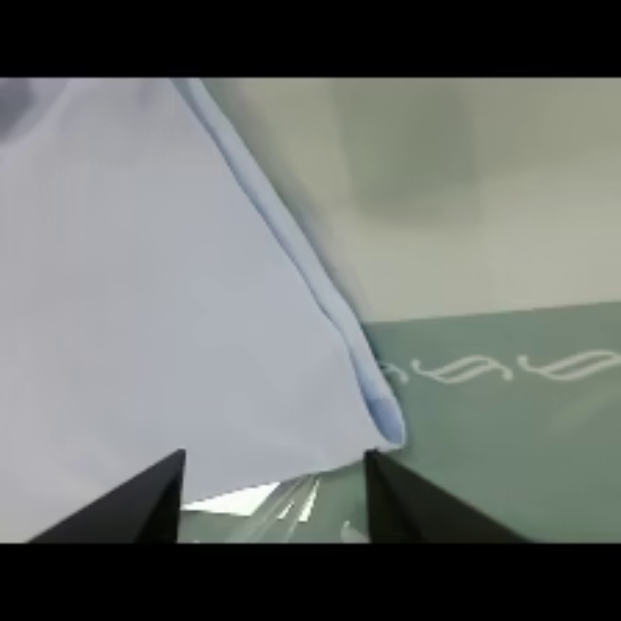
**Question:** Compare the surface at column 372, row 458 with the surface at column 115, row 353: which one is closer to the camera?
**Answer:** the surface at column 372, row 458

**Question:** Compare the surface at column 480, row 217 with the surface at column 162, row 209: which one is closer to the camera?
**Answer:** the surface at column 480, row 217

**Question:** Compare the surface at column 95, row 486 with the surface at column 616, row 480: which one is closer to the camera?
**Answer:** the surface at column 616, row 480

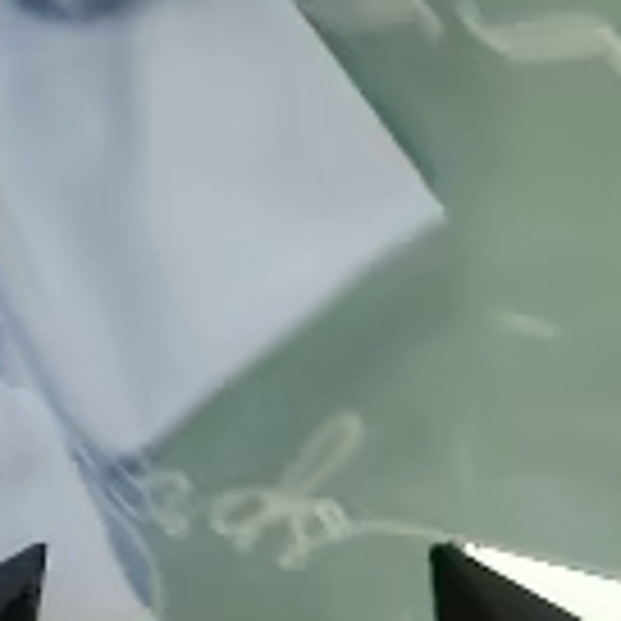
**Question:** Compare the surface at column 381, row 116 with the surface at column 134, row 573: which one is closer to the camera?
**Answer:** the surface at column 381, row 116

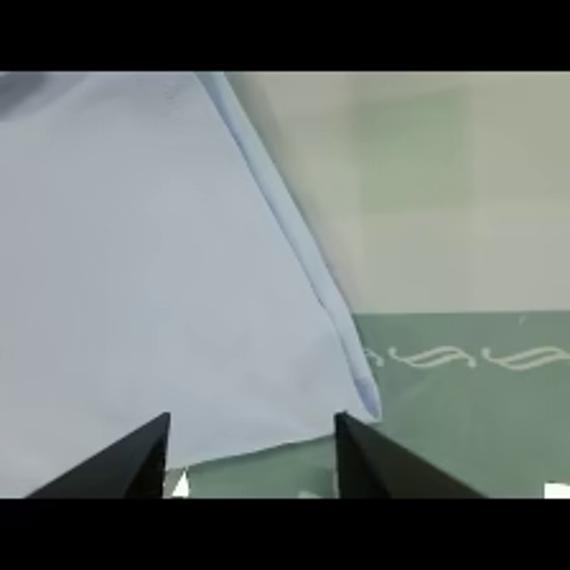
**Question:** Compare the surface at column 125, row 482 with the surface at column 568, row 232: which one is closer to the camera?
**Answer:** the surface at column 125, row 482

